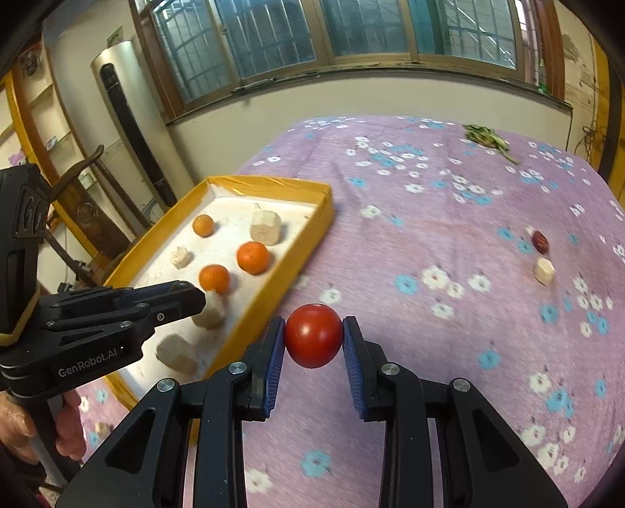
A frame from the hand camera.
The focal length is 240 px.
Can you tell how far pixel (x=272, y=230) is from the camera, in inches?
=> 10.5in.
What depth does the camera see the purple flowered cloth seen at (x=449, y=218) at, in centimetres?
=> 24.9cm.
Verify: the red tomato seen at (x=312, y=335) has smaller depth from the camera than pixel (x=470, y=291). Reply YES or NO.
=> YES.
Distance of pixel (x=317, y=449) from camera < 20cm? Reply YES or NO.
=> YES.
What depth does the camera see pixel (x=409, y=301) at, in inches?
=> 7.7in.
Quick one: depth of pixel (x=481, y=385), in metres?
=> 0.131m.
